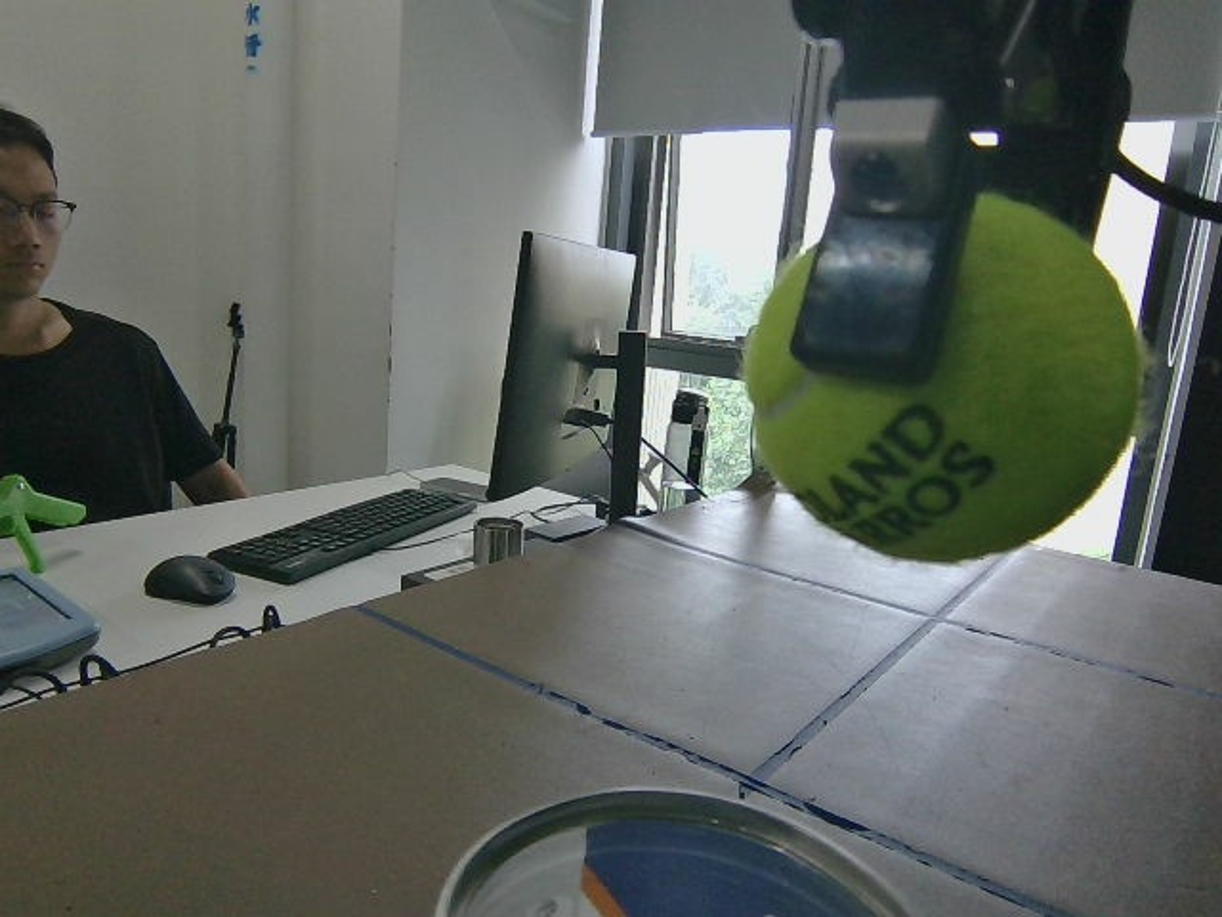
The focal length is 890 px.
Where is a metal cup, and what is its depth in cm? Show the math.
Position in the image: (499, 535)
Edges: (474, 541), (522, 541)
Apparent span = 522 - 474 = 48 px
Actual span ~ 5.4 cm
Depth = focal length * actual span / apparent span = 890 * 5.4 / 48 = 100.1 cm
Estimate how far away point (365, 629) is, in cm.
74.7
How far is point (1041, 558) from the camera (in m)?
1.133
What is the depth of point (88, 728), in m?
0.560
